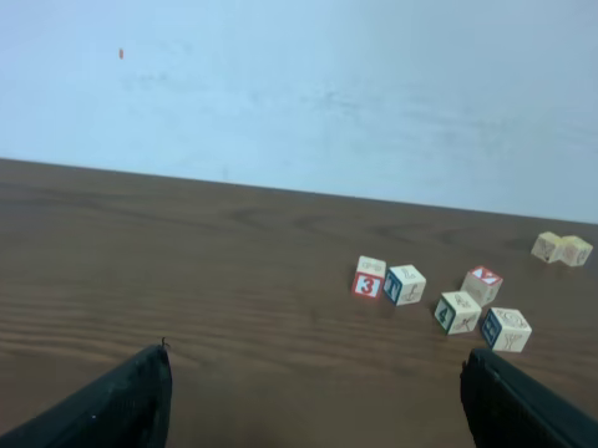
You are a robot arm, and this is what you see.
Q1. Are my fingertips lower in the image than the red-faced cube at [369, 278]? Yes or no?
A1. Yes.

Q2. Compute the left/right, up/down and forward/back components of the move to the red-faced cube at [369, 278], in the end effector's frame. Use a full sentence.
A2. The gripper should go 5.2 centimetres right, 15.6 centimetres down and 27.3 centimetres forward.

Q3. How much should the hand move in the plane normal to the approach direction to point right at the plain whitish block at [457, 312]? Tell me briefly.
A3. The gripper should go 13.1 centimetres right and 16.7 centimetres down.

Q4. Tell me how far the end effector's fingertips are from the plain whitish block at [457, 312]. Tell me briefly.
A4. 31.3 centimetres in a straight line.

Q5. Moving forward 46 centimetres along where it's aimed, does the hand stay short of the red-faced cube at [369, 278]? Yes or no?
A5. no

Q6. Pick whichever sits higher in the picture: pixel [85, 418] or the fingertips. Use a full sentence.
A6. In the picture, the fingertips appear higher than pixel [85, 418].

